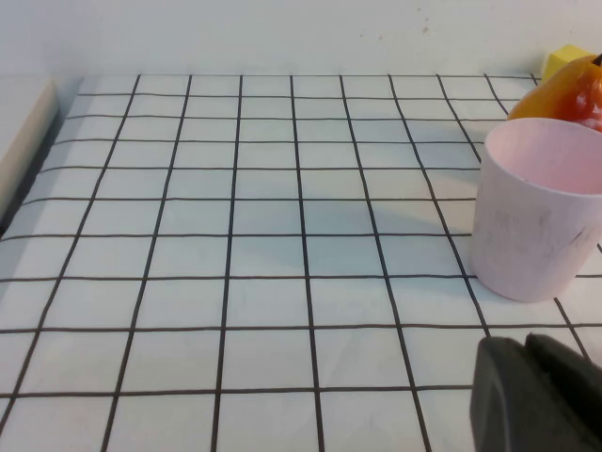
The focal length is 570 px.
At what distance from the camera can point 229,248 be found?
376 mm

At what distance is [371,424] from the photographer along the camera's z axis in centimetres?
28.1

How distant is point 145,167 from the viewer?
0.443 metres

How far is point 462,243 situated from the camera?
390 millimetres

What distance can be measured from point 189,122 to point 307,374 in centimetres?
28.0

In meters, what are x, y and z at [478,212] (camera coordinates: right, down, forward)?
(0.104, -0.011, 0.341)

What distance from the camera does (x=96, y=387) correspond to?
0.290m

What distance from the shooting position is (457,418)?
28.5 centimetres

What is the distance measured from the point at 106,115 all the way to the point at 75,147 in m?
0.054

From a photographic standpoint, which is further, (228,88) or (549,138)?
(228,88)

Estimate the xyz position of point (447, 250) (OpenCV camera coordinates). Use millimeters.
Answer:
(96, 12, 384)

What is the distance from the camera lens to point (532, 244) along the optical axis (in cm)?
31.1

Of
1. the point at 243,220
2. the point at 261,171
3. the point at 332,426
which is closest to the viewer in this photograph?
the point at 332,426

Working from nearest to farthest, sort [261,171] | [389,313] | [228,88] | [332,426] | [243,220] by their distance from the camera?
1. [332,426]
2. [389,313]
3. [243,220]
4. [261,171]
5. [228,88]

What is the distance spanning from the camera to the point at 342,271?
14.30 inches

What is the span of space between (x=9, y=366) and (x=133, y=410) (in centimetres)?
7.2

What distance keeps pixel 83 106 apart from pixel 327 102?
220 mm

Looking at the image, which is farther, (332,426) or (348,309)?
(348,309)

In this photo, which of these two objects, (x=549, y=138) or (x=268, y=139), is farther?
(x=268, y=139)

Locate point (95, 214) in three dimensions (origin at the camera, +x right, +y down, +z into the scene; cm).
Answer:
(-14.3, -1.2, 39.7)

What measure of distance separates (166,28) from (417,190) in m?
0.283

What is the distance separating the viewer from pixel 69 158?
44.8 centimetres

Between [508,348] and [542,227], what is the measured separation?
21.8cm
